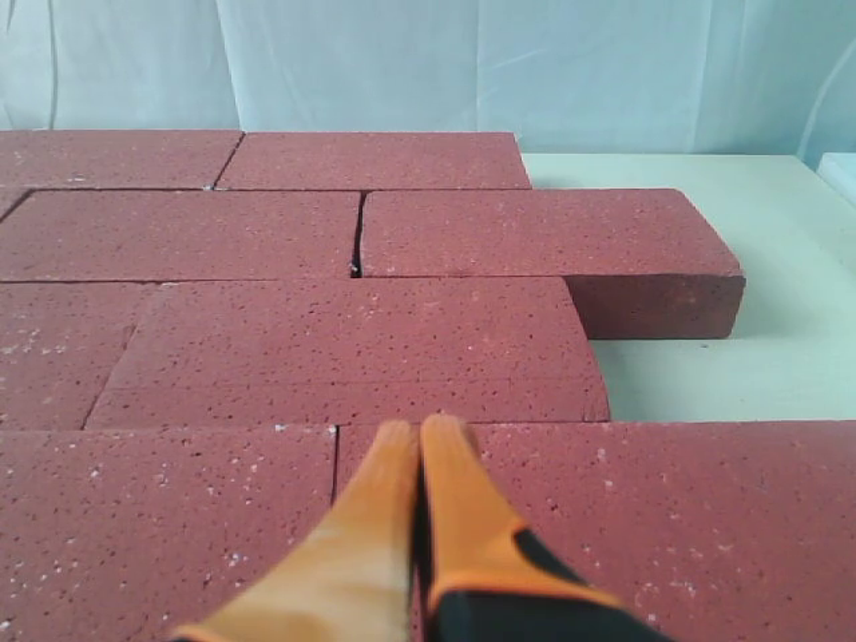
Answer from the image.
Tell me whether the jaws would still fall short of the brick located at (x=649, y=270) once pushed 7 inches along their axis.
Yes.
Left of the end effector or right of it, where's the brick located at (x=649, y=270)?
Right.
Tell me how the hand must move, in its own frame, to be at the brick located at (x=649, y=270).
Right: 5.4 inches / down: 2.1 inches / forward: 10.8 inches.
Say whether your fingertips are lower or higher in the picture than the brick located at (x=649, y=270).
Lower.
